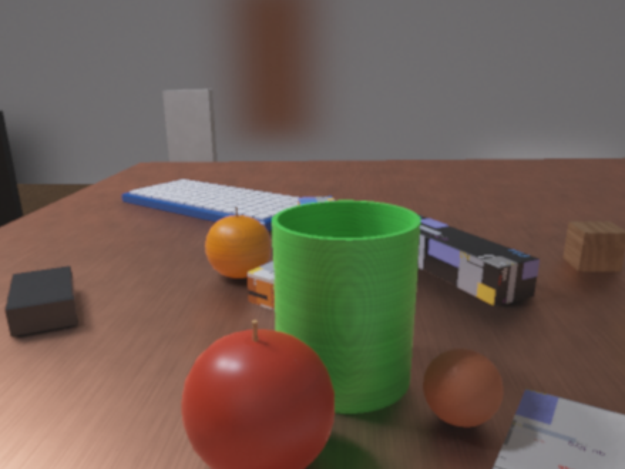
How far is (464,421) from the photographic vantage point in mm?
287

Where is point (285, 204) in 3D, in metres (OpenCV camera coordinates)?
(-0.038, -0.040, 0.736)

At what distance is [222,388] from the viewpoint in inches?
9.12

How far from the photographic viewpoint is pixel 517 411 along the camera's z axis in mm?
317

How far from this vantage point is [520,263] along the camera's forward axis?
0.456 meters

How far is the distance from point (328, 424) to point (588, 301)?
1.038 feet

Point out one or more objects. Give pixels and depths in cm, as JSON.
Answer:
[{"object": "box", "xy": [476, 264], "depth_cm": 47.1}, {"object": "block", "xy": [41, 301], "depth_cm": 40.6}, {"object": "keyboard", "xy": [211, 201], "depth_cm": 75.8}, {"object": "cube", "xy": [595, 245], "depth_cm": 52.7}]

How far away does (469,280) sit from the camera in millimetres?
481

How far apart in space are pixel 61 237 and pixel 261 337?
1.635 ft

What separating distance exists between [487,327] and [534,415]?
113 mm

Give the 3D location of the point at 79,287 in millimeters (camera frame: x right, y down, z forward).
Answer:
(-226, 51, 500)

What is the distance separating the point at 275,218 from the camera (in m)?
0.323

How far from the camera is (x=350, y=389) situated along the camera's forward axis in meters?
0.309

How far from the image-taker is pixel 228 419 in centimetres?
22.7
